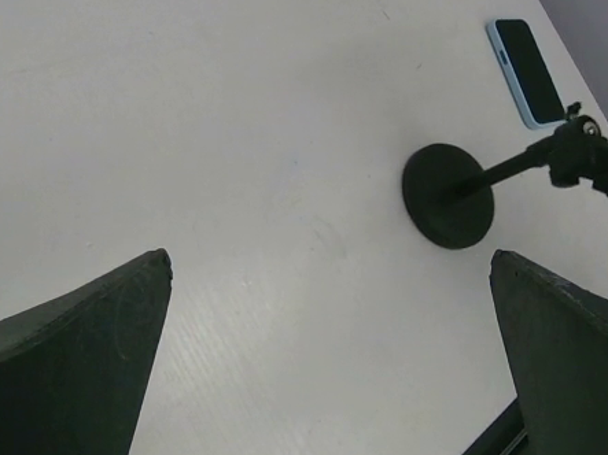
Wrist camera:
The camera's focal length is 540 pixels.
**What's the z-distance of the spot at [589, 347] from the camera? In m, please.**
The estimated depth of the spot at [589, 347] from the camera is 0.089 meters.

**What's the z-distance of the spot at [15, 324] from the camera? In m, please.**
The estimated depth of the spot at [15, 324] from the camera is 0.098 meters.

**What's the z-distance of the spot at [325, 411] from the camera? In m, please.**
The estimated depth of the spot at [325, 411] from the camera is 0.437 meters.

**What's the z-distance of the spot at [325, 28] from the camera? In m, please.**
The estimated depth of the spot at [325, 28] from the camera is 0.537 meters.

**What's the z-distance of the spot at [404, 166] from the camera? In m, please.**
The estimated depth of the spot at [404, 166] from the camera is 0.535 meters.

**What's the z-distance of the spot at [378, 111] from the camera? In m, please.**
The estimated depth of the spot at [378, 111] from the camera is 0.538 meters.

